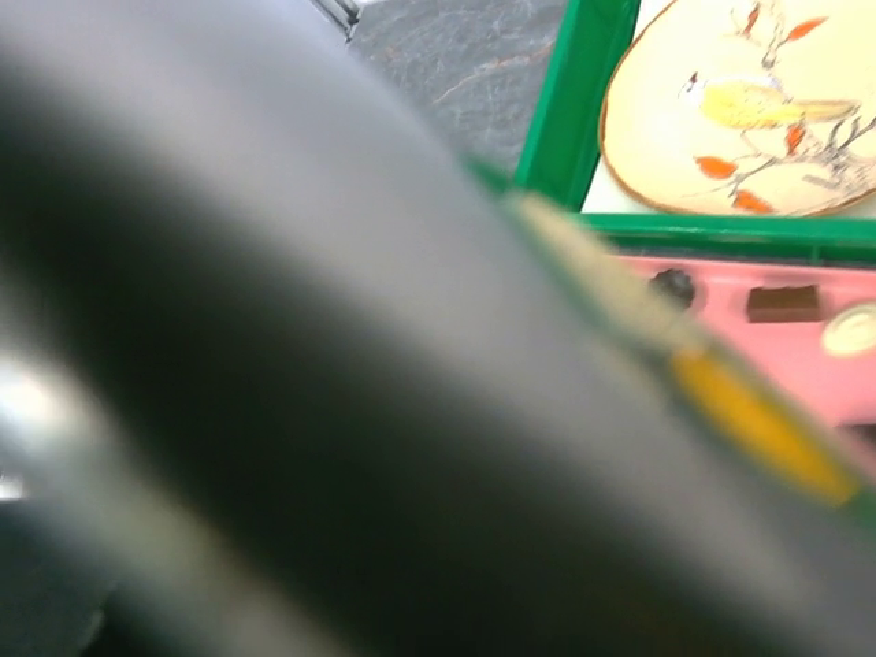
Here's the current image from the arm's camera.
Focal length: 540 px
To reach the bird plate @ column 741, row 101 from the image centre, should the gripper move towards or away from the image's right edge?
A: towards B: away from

A

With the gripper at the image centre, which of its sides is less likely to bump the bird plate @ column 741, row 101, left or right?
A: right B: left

B

